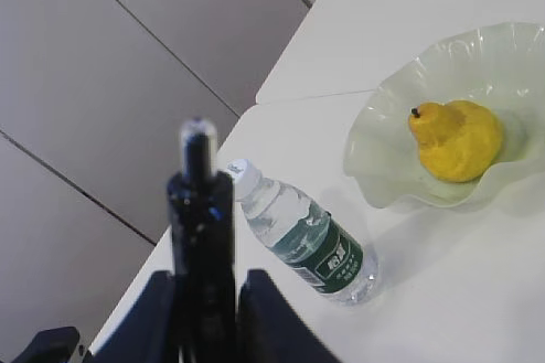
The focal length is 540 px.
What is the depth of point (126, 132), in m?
1.180
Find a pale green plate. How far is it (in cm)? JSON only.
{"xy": [374, 156], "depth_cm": 56.8}
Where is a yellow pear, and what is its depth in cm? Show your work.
Location: (458, 139)
Endpoints: (456, 100), (456, 182)
Size in the image = 182 - 100 = 82 px
True size ≈ 7.3 cm
Depth = focal length · true size / size in the image = 540 · 7.3 / 82 = 48.1 cm
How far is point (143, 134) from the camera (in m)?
1.201
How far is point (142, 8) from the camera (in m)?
1.169
